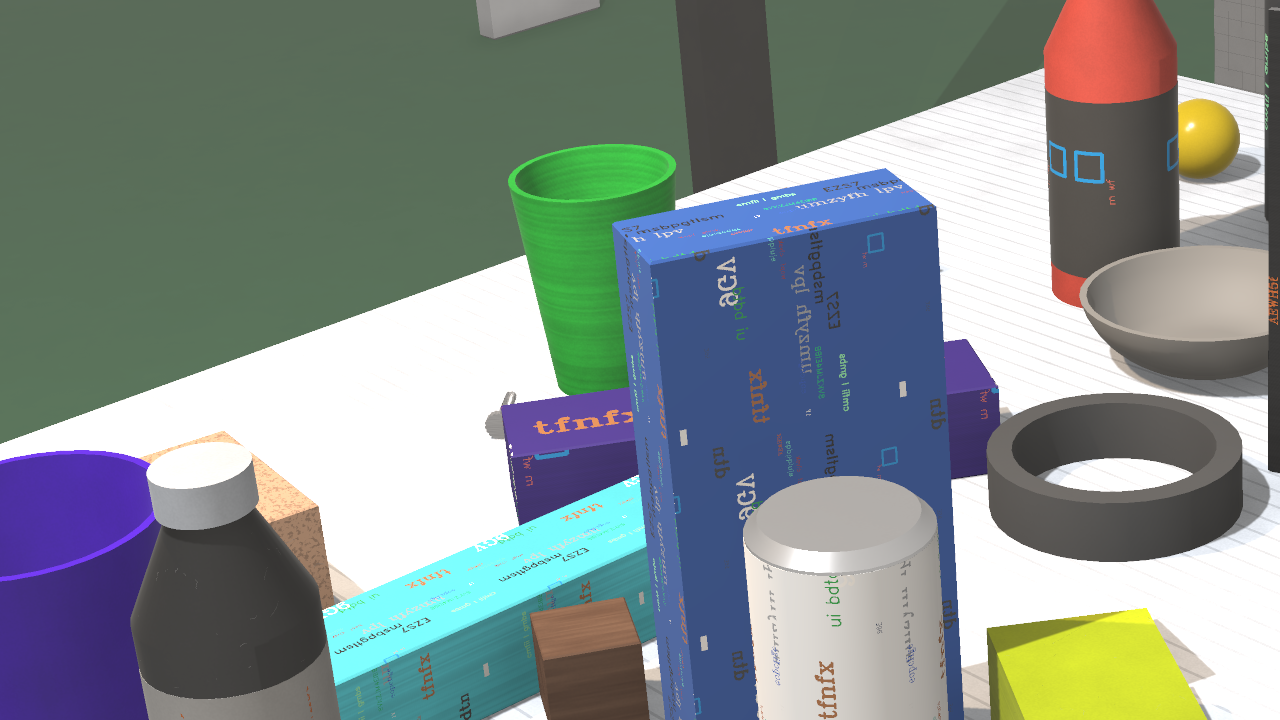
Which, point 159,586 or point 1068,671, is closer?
point 159,586

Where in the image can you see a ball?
(1206, 138)

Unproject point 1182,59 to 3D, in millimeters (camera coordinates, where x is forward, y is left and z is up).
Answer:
(3452, -727, 403)

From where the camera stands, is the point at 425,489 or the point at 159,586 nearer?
the point at 159,586

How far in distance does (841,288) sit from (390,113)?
112.87 inches

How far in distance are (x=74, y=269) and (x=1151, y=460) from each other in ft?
7.532

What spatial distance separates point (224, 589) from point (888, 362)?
0.673 feet

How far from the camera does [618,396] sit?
3.351ft

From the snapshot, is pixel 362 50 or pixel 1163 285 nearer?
pixel 1163 285

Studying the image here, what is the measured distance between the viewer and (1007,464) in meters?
0.964

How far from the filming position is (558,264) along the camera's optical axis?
1082mm

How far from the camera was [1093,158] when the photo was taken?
1.120 meters

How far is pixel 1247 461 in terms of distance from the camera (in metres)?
1.000

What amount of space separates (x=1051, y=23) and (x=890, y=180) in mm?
2961

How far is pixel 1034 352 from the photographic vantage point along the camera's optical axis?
43.86 inches

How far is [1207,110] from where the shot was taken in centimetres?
126.8

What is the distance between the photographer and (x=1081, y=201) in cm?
113.2

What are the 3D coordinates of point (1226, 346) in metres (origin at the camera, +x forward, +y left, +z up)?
(1.035, -0.235, 0.005)

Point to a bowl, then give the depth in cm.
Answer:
(1184, 309), 112.0 cm
